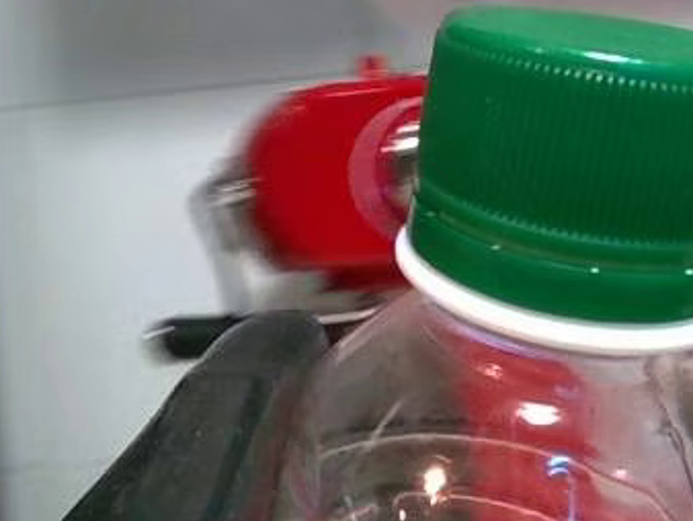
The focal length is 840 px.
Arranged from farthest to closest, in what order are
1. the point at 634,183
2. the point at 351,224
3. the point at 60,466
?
the point at 60,466
the point at 351,224
the point at 634,183

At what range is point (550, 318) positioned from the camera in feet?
0.216

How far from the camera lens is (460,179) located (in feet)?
0.217

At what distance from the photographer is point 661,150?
5.8 cm

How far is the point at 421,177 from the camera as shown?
0.071m

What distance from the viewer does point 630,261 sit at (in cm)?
6.2

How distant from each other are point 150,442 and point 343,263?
0.309m

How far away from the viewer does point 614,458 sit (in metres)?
0.073

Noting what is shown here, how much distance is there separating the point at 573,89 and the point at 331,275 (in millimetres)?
334

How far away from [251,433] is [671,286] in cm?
3.6

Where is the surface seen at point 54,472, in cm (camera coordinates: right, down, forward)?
(-21.4, 15.7, 64.5)

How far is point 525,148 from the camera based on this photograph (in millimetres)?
62

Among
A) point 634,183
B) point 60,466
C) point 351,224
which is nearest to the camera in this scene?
point 634,183

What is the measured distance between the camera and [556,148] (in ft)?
0.200

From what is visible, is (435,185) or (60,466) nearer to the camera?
(435,185)

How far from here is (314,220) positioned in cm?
38.1

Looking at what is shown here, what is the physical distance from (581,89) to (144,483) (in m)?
0.044

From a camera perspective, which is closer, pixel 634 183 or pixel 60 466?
pixel 634 183

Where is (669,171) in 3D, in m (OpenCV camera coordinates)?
(0.024, -0.007, 0.059)

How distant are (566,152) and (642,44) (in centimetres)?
1.0

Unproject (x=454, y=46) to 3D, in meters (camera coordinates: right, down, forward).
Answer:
(0.008, -0.017, 0.064)
